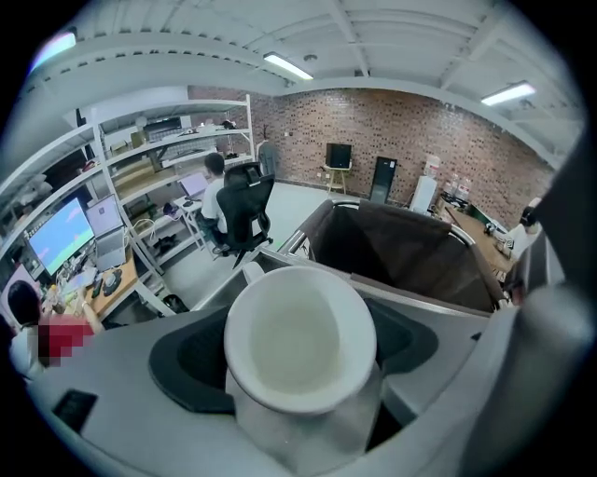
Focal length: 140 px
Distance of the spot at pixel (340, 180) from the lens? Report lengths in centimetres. 315.8cm
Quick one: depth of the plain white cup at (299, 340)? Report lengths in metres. 0.096m
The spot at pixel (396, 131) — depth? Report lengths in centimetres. 209.5cm
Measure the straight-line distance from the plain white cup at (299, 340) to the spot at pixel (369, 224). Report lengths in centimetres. 39.2cm
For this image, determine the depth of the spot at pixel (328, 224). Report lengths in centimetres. 39.7cm
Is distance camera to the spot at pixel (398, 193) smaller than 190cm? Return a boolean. false
